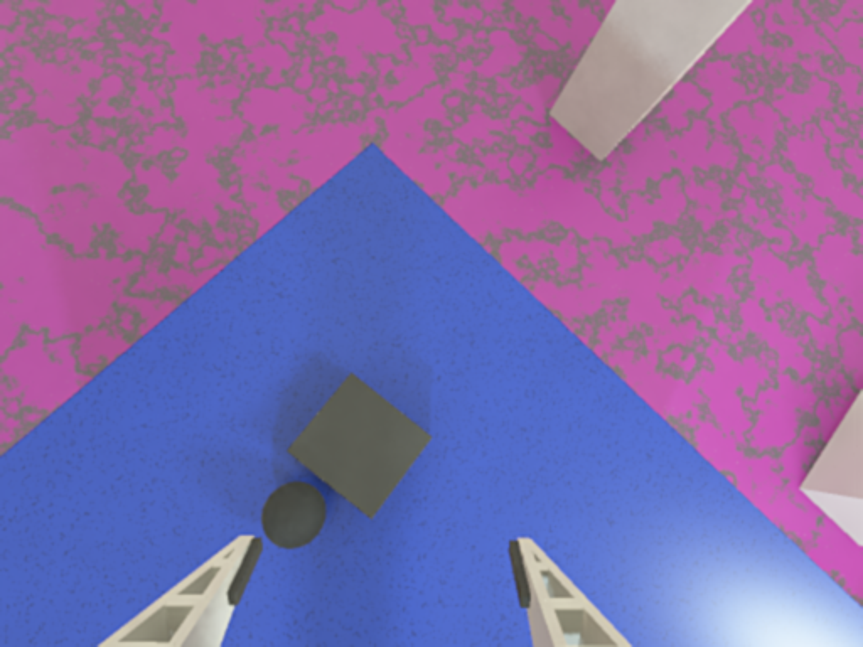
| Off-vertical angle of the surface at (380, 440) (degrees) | 90 degrees |
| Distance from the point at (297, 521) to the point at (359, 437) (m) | 0.073 metres |
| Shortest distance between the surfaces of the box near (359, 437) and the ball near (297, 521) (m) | 0.008 metres |
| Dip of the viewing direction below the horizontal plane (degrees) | 76 degrees |
